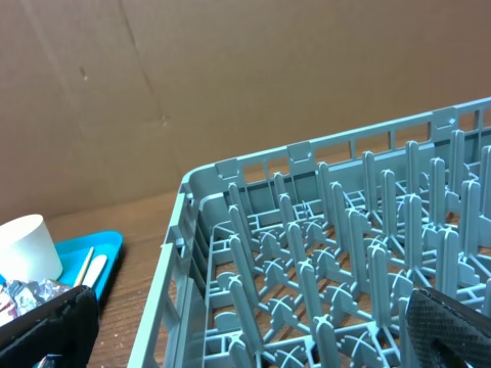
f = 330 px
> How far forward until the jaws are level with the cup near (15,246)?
approx. 247 millimetres
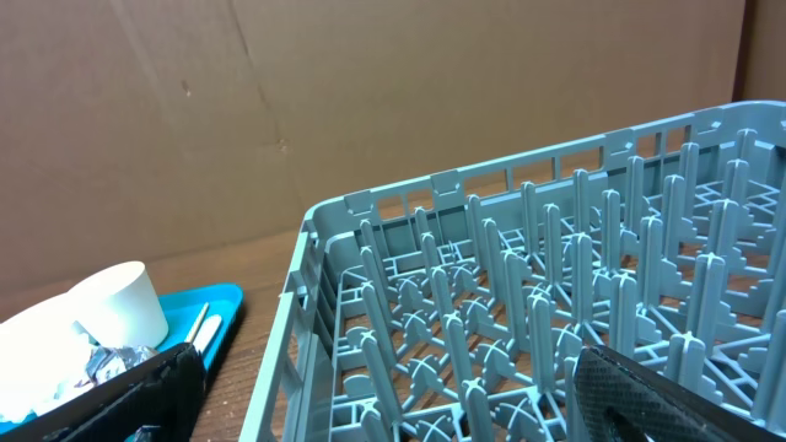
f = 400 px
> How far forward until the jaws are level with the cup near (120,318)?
approx. 250 millimetres
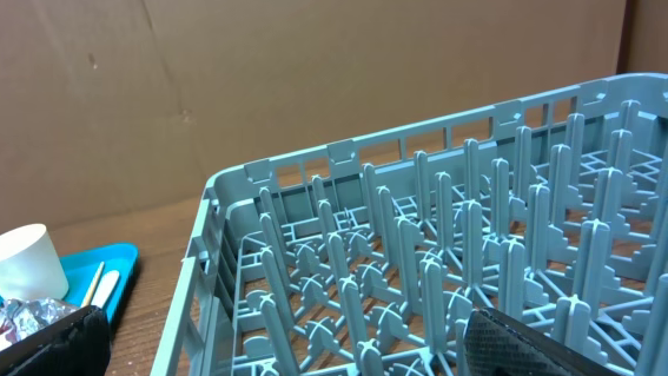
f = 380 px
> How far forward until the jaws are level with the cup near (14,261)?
approx. 248 millimetres
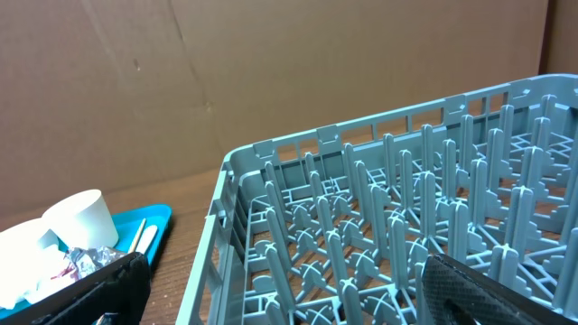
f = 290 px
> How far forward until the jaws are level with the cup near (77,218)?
approx. 248 millimetres
